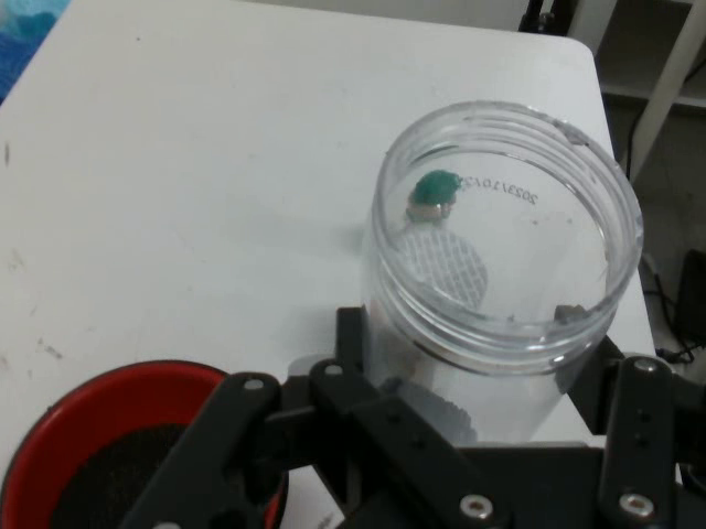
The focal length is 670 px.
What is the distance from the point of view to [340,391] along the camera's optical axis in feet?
0.441

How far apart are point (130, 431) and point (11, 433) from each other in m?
0.085

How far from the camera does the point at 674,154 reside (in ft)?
4.833

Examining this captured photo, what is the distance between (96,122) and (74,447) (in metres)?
0.348

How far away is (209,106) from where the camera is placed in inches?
26.18

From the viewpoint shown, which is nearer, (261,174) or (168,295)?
(168,295)

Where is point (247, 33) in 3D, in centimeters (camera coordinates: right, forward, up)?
(-11.8, 74.3, 25.5)

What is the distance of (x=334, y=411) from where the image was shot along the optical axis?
0.129m

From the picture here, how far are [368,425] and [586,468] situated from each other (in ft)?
0.121

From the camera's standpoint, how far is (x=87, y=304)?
1.695ft

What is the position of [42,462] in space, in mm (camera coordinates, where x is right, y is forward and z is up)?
(-181, 390, -116)

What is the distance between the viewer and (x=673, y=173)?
1436 mm

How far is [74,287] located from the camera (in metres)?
0.526

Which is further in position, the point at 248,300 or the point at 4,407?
the point at 248,300

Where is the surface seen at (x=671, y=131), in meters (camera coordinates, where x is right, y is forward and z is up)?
(0.715, 1.519, 0.298)

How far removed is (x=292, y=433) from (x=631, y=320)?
0.460 m

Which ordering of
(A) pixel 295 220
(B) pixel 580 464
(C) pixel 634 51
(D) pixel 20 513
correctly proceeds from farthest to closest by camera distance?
1. (C) pixel 634 51
2. (A) pixel 295 220
3. (D) pixel 20 513
4. (B) pixel 580 464

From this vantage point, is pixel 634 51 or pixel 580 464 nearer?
pixel 580 464

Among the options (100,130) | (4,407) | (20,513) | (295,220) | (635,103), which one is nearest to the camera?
(20,513)

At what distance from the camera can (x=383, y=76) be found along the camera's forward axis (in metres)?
0.708

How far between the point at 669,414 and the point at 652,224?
134.0 cm

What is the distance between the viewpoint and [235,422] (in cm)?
12.5

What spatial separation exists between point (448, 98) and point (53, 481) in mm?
503
